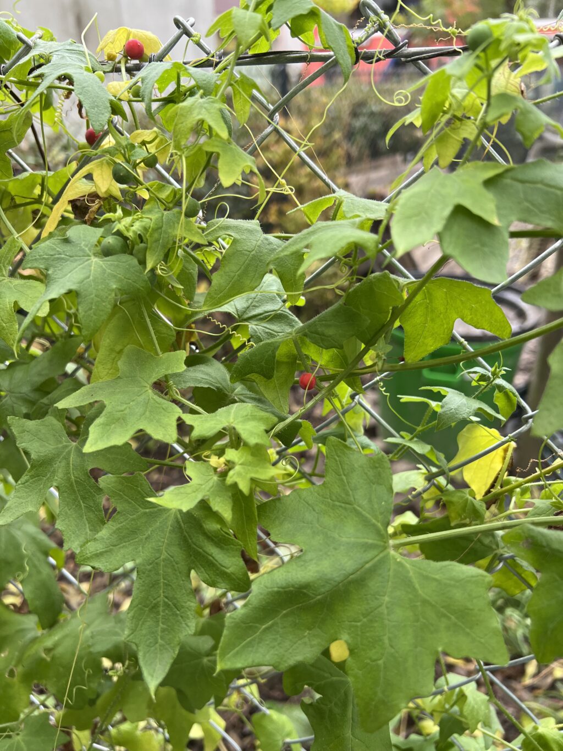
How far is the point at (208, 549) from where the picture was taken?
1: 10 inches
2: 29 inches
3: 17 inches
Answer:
3: 17 inches
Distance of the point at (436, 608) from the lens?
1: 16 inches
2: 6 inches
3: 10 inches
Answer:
1: 16 inches
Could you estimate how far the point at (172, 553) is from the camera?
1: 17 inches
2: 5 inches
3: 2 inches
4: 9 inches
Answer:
1: 17 inches
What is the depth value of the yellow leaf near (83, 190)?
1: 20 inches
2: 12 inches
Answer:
1: 20 inches
